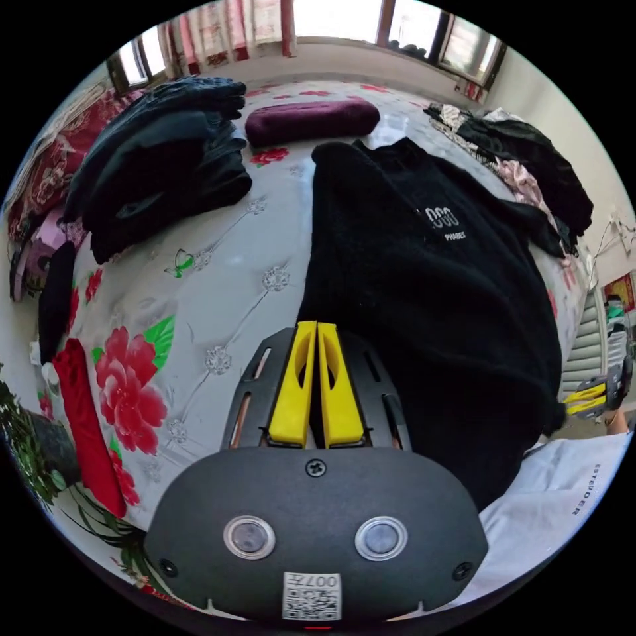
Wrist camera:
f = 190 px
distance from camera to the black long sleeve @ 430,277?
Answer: 208 millimeters
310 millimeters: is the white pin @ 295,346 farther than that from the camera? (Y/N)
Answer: No white pin in view, so I can't say.
